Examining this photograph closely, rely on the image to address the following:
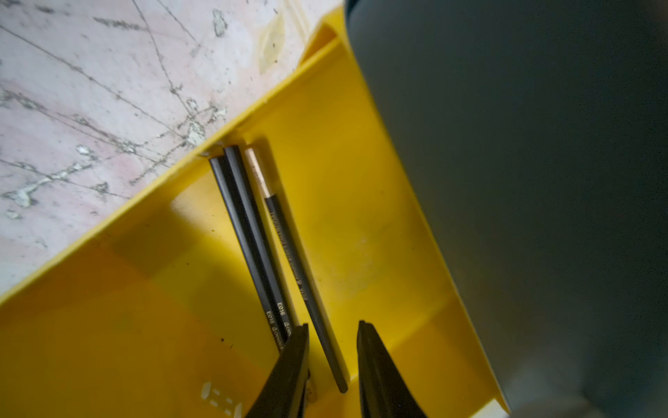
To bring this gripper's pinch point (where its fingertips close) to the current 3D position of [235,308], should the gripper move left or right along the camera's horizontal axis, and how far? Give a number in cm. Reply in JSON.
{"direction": "left", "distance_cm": 6.0}

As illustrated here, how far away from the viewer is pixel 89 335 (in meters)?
0.088

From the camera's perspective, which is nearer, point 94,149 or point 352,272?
point 94,149

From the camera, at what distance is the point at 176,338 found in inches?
4.76

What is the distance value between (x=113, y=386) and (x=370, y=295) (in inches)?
5.28

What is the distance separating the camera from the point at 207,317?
141 millimetres

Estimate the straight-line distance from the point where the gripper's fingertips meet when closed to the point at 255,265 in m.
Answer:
0.059

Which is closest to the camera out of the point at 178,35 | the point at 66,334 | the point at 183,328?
the point at 66,334

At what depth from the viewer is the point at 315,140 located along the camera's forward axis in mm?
125

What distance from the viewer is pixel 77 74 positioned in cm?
9.9

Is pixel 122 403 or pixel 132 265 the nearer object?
pixel 122 403

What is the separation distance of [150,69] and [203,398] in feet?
0.477

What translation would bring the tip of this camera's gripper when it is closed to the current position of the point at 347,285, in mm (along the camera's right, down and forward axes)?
(10, 0, 62)

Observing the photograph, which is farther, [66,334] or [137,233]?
[137,233]

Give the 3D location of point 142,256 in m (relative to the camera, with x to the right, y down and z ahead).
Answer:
(-0.099, 0.026, 0.122)

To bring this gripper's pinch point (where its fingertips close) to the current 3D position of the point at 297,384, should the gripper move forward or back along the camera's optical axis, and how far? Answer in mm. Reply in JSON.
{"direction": "back", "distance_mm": 25}

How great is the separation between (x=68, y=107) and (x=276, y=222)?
0.329ft

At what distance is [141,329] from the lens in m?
0.108

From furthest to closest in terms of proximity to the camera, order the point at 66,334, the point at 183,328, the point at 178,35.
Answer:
the point at 183,328, the point at 178,35, the point at 66,334

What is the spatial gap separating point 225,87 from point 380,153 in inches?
3.44

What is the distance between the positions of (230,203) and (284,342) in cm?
9.1

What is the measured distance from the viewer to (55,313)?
0.275 ft

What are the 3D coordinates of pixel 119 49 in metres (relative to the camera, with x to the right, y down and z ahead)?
(-0.091, -0.062, 0.100)

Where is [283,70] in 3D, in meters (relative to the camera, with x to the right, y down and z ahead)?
(-0.024, -0.064, 0.119)

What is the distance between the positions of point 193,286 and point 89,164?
7.4cm

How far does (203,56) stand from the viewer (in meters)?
0.109

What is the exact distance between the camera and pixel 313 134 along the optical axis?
0.124 meters
